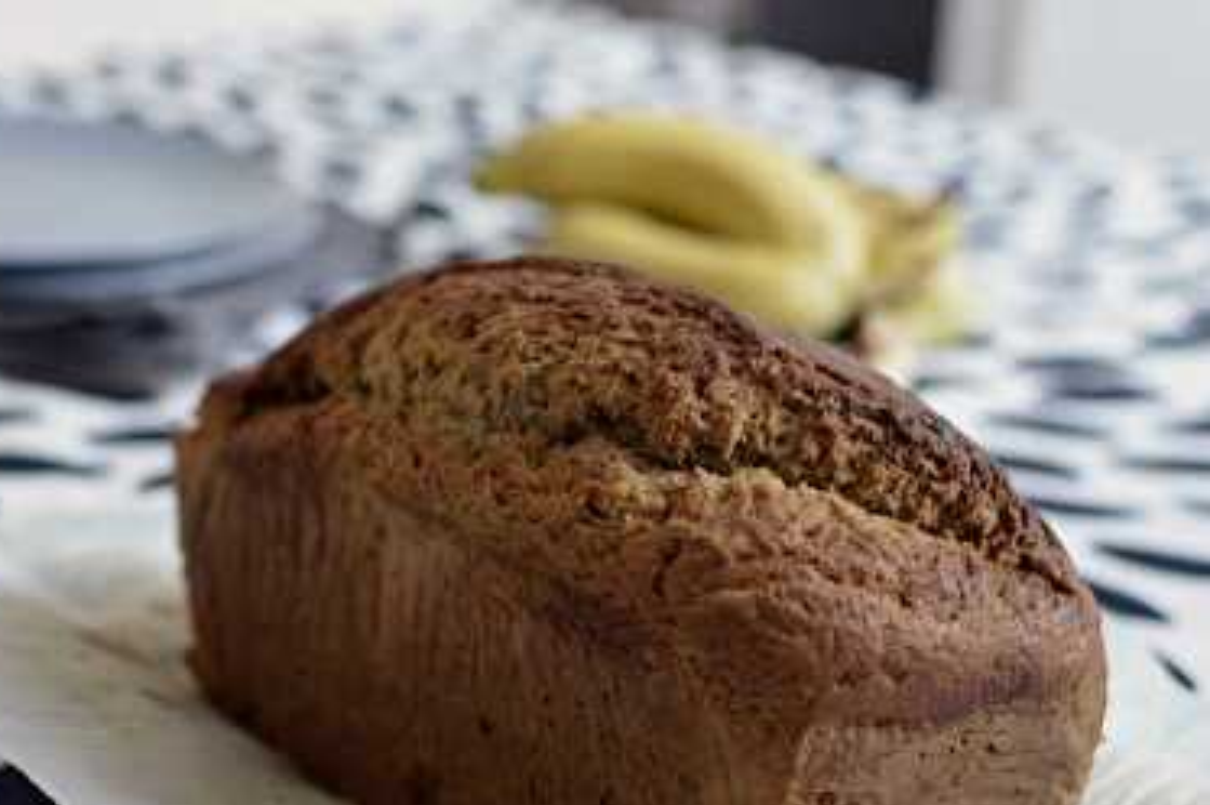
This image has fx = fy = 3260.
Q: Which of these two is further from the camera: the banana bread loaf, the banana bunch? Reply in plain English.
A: Comparing the banana bread loaf with the banana bunch, the object at greater depth is the banana bunch.
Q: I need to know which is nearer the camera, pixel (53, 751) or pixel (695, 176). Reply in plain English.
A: Between pixel (53, 751) and pixel (695, 176), the lens is nearest to pixel (53, 751).
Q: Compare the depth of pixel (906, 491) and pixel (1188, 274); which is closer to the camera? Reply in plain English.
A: Between pixel (906, 491) and pixel (1188, 274), the one more in the foreground is pixel (906, 491).
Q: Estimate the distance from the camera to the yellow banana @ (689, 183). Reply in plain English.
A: The camera sees the yellow banana @ (689, 183) at a depth of 47.0 inches.
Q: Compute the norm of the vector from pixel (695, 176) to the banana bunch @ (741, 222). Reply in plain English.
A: The 3D distance between pixel (695, 176) and the banana bunch @ (741, 222) comes to 1.1 inches.
